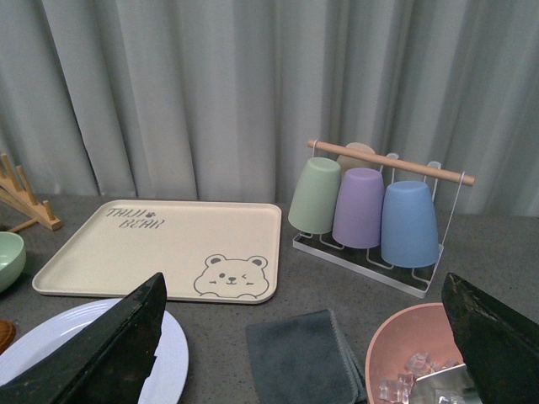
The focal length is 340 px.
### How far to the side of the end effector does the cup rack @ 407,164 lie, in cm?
Approximately 19.4 cm to the right.

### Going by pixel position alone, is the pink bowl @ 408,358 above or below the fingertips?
In the photo, the pink bowl @ 408,358 is below the fingertips.

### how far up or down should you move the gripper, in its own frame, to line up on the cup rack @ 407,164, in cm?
In the tool frame, the vertical correction needed to align with the cup rack @ 407,164 is 12.5 cm down.

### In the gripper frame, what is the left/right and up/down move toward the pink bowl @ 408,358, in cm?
It's 14.5 cm to the right and 26.0 cm down in the gripper's frame.

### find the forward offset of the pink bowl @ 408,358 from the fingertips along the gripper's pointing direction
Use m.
Something like 0.158 m.

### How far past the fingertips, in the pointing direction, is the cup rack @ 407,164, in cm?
38.4 cm from the fingertips.

